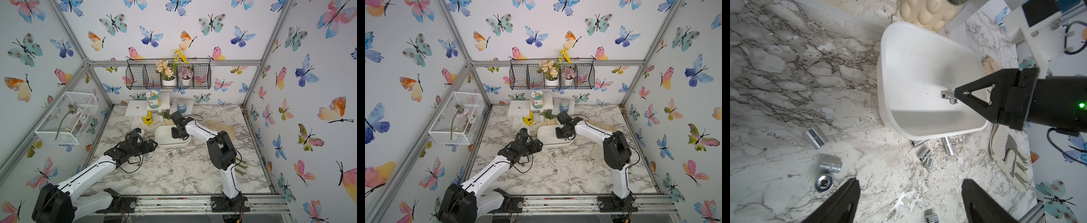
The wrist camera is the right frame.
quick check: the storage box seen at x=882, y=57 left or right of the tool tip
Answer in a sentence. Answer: Horizontally, the storage box seen at x=882, y=57 is offset from the gripper to the left.
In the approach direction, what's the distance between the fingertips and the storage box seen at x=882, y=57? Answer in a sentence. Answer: The forward distance from the fingertips along the tool axis to the storage box seen at x=882, y=57 is 10.9cm.
